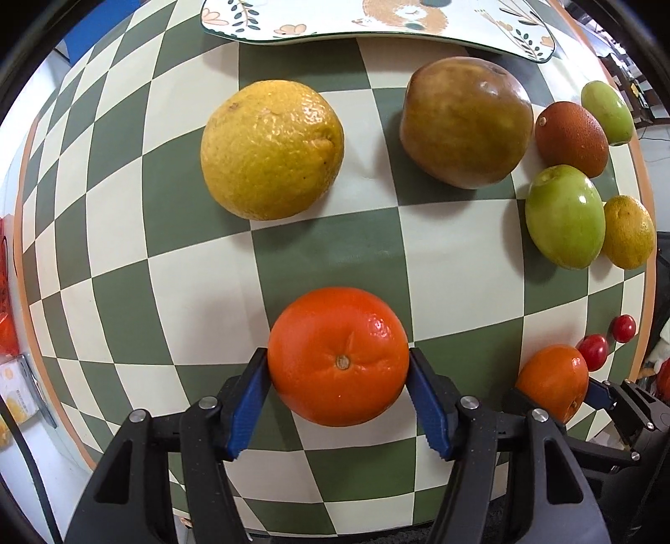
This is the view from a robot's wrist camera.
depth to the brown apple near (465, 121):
7 cm
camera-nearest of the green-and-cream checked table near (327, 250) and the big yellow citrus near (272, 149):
The big yellow citrus
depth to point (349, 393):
9 cm
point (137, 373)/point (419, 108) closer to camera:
Point (419, 108)
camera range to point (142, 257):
13 cm
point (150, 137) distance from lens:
12 cm
